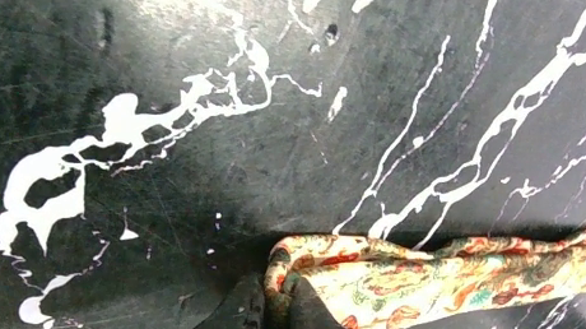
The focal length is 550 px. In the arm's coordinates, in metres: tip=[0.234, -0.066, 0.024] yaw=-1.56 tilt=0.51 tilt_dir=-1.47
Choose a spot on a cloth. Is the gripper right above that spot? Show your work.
Cloth: at (390, 287)
Spot straight below the gripper: (258, 259)
Error right in the picture ≈ 0.043 m
Error up in the picture ≈ -0.030 m
Picture right, in the arm's axes = (cos(yaw), sin(yaw)) = (cos(-1.56), sin(-1.56)) = (0.011, -1.000)
Picture up, in the arm's axes = (-sin(yaw), cos(yaw)) = (1.000, 0.011)
Move = error right × picture right + error up × picture up = 0.043 × (0.011, -1.000) + (-0.030) × (1.000, 0.011) = (-0.030, -0.043) m
New position = tip + move = (0.234, -0.066) + (-0.030, -0.043) = (0.204, -0.109) m
Length of the move = √((-0.030)² + (-0.043)²) = 0.052 m
Lined up (within 0.02 m)? 0.052 ≥ 0.02, so no
